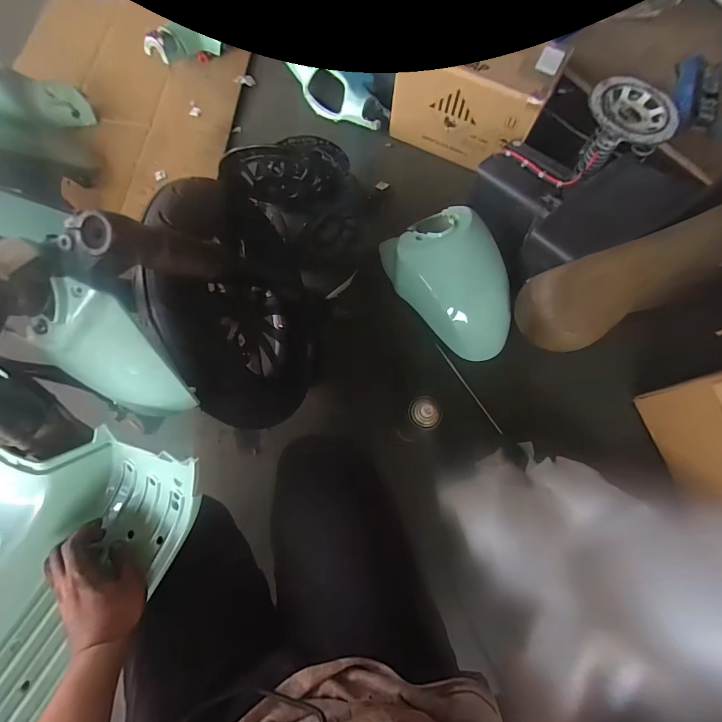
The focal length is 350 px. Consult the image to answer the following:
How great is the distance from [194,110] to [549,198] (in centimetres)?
103.7

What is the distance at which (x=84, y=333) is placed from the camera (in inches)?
13.06

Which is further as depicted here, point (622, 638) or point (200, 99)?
point (200, 99)

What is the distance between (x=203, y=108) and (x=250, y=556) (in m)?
1.235

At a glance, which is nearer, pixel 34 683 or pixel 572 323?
pixel 34 683

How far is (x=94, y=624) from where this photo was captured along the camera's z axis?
371 mm

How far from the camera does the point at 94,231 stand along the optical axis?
1.029 ft

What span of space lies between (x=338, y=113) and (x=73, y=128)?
0.764 meters

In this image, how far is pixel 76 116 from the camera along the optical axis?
1002mm

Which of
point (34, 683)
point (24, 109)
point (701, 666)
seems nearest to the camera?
point (34, 683)

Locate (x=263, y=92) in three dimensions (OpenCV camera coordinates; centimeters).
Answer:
(-31.3, -85.9, 112.4)

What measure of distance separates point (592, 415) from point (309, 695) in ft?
2.274

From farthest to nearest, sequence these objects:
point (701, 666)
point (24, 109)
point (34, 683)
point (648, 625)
point (24, 109)
point (648, 625)
point (701, 666)
point (34, 683)

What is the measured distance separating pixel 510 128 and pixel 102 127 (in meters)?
1.149

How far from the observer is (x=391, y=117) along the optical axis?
994 millimetres

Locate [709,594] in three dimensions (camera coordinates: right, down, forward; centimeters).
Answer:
(55.6, 37.3, 56.0)

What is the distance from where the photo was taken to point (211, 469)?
2.551 feet

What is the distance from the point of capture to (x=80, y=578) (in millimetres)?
380

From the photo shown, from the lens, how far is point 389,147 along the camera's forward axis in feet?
3.415

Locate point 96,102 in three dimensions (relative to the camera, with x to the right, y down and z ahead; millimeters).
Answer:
(-821, -803, 1089)

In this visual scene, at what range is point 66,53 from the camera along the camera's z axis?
1.066 metres

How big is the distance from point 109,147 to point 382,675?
139.1 cm

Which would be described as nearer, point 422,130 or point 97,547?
point 97,547
